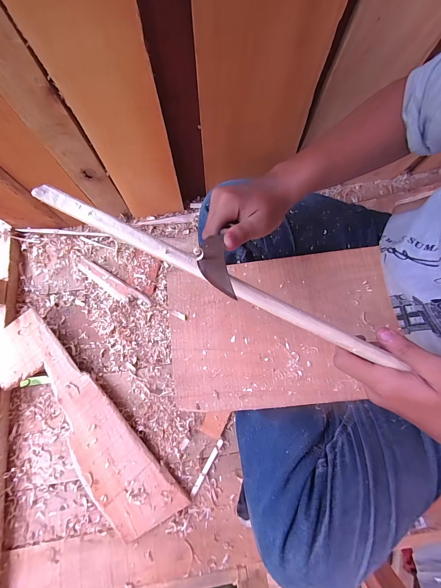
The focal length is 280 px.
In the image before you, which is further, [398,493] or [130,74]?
[398,493]

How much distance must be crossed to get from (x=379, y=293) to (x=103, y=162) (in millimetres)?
475

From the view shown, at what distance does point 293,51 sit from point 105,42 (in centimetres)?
21.1

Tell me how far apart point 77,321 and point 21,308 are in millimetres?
122

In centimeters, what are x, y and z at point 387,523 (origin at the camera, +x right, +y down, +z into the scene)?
(18.7, 25.6, 33.4)

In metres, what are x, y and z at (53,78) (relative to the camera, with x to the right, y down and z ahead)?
(-0.192, -0.248, 0.298)

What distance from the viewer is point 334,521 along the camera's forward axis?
1.042ft

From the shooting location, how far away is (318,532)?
0.31 m

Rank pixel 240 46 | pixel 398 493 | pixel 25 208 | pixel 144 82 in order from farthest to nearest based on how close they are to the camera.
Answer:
pixel 25 208
pixel 398 493
pixel 144 82
pixel 240 46

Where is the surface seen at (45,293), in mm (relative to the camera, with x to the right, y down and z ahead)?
(-383, -5, 597)

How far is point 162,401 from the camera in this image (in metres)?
0.56

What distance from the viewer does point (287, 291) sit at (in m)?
0.40

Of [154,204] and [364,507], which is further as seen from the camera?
[154,204]

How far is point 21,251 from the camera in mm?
601

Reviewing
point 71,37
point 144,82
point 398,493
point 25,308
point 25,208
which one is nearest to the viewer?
point 71,37

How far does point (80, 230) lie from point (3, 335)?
26.4 cm

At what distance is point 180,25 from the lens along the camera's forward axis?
0.28 m

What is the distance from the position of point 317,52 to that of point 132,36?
0.22 m

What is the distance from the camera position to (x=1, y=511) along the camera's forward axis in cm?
50.7

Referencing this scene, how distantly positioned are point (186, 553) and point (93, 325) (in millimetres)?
448

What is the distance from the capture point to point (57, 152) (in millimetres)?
405

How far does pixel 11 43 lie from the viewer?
0.847ft

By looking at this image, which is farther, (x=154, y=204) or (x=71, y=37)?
(x=154, y=204)
